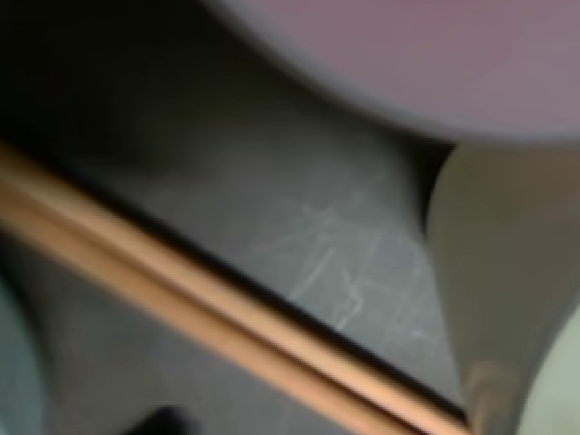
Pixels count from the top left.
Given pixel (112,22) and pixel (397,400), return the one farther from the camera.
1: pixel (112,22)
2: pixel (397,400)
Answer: 2
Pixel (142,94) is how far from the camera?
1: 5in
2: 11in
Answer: 1
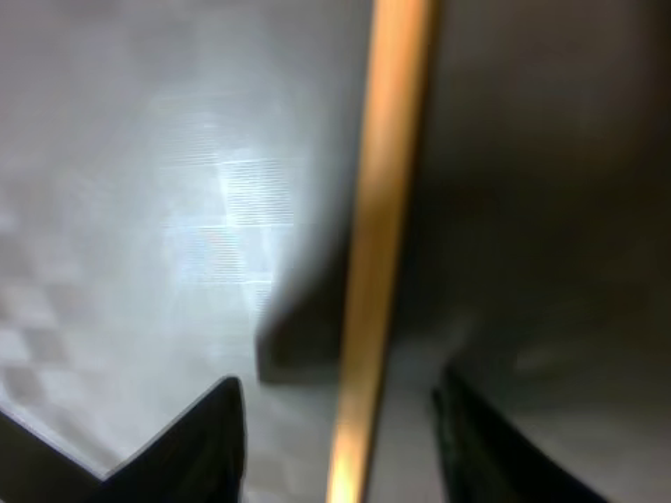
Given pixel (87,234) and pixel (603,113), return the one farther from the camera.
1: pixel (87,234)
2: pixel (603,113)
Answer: 1
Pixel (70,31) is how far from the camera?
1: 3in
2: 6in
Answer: 1
